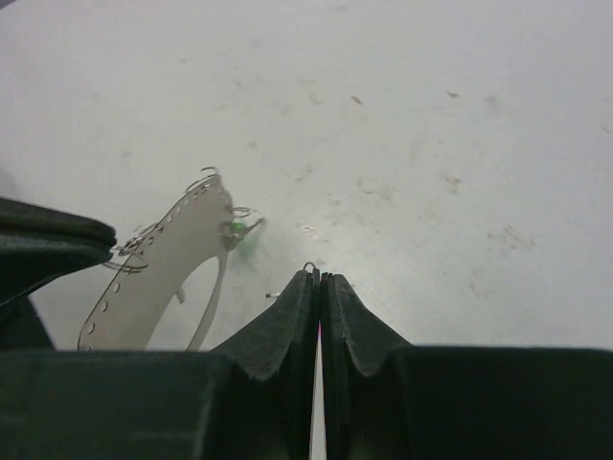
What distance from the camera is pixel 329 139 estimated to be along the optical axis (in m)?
0.39

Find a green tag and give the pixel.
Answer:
[238, 229]

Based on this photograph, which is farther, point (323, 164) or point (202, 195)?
point (323, 164)

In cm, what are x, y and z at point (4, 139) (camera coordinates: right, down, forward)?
(-31.2, -9.4, 44.0)

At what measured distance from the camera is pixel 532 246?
1.091ft

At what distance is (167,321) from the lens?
0.35 meters

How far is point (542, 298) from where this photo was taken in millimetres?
317

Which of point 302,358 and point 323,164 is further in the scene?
point 323,164

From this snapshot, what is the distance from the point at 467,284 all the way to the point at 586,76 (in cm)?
24.4

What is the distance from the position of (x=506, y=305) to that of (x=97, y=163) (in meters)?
0.39

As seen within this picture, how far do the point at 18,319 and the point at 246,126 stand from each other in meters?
0.26

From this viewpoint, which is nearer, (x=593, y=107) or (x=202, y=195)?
(x=202, y=195)

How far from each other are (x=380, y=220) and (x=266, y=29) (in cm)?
25.5

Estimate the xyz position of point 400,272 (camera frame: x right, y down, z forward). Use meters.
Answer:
(0.078, 0.035, 0.338)

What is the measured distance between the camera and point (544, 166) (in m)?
0.36

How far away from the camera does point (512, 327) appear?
12.29 inches

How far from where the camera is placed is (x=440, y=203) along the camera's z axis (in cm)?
35.6

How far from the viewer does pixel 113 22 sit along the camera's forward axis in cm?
48.4
